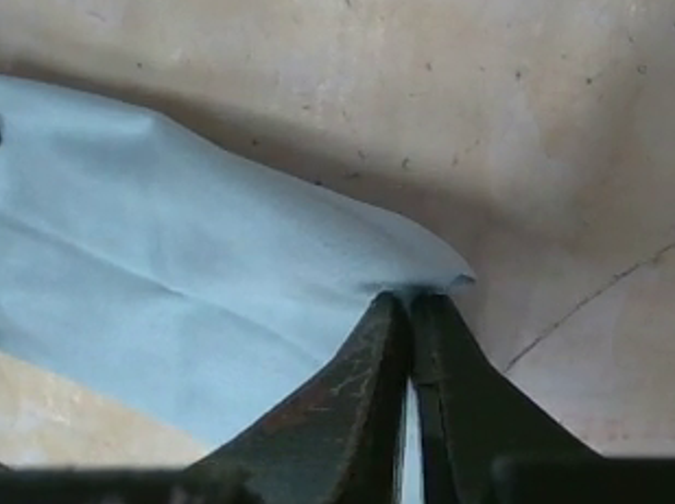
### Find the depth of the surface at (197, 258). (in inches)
7.0 inches

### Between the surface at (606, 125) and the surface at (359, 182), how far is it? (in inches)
1.9 inches

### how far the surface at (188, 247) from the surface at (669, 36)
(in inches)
4.0 inches

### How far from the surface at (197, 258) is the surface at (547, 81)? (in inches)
3.2 inches

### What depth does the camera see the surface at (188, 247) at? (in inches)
7.0 inches

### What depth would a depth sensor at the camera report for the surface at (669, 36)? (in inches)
4.9 inches

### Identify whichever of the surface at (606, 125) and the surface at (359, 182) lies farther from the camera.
The surface at (359, 182)

